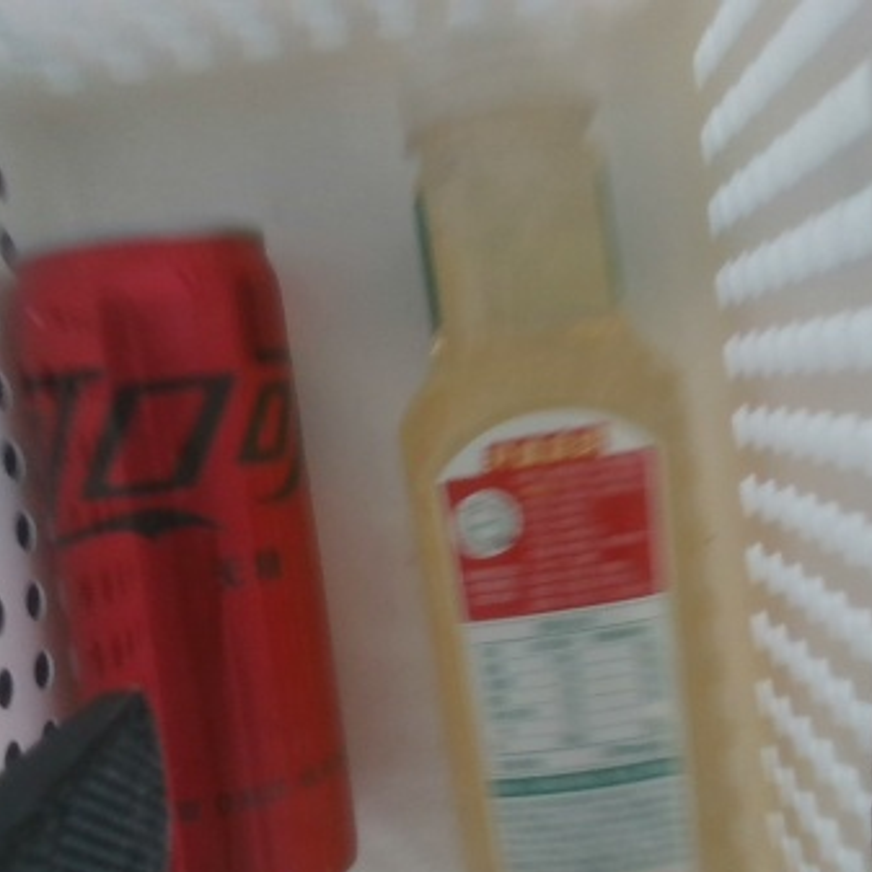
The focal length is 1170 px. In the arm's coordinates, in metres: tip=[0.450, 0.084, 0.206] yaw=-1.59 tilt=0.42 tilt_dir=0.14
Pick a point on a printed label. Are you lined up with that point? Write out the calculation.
Printed label: pixel (570, 570)
Where the gripper would land: (560, 642)
Gap right in the picture ≈ 0.002 m
Gap up in the picture ≈ 0.013 m
Picture right, in the arm's axes = (cos(yaw), sin(yaw)) = (cos(-1.59), sin(-1.59)) = (-0.019, -1.000)
Picture up, in the arm's axes = (-sin(yaw), cos(yaw)) = (1.000, -0.019)
Move = gap right × picture right + gap up × picture up = 0.002 × (-0.019, -1.000) + 0.013 × (1.000, -0.019) = (0.013, -0.002) m
Goal = tip + move = (0.450, 0.084) + (0.013, -0.002) = (0.463, 0.082) m
Length of the move = √(0.013² + (-0.002)²) = 0.013 m
Lined up (within 0.02 m)? 0.013 < 0.02, so yes
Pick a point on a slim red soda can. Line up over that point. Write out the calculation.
Slim red soda can: pixel (195, 555)
Where the gripper would land: (560, 642)
Gap right in the picture ≈ -0.069 m
Gap up in the picture ≈ 0.019 m
Picture right, in the arm's axes = (cos(yaw), sin(yaw)) = (cos(-1.59), sin(-1.59)) = (-0.019, -1.000)
Picture up, in the arm's axes = (-sin(yaw), cos(yaw)) = (1.000, -0.019)
Move = gap right × picture right + gap up × picture up = -0.069 × (-0.019, -1.000) + 0.019 × (1.000, -0.019) = (0.020, 0.069) m
Goal = tip + move = (0.450, 0.084) + (0.020, 0.069) = (0.470, 0.153) m
Length of the move = √(0.020² + 0.069²) = 0.072 m
Lined up to begin with (within 0.02 m)? 0.072 ≥ 0.02, so no
